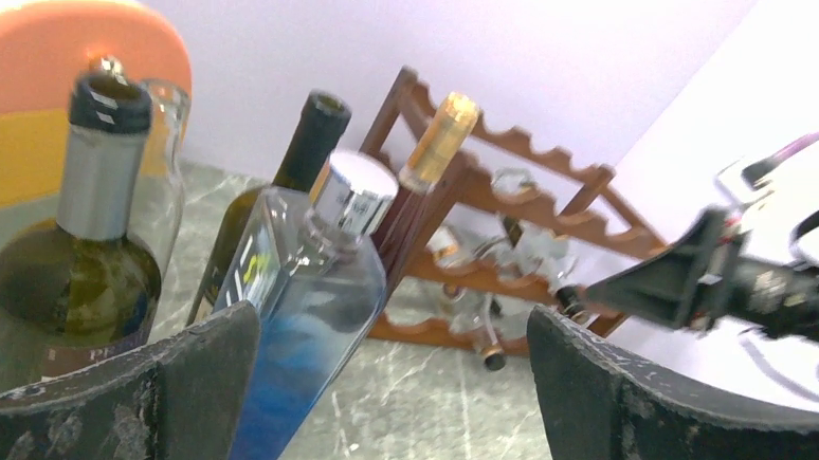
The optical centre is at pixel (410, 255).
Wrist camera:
Q: what's the x/y/z offset of the likeliest wine bottle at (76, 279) from the fingertips in cm? camera axes: x right, y down, z forward
A: (-15.1, -0.6, 6.4)
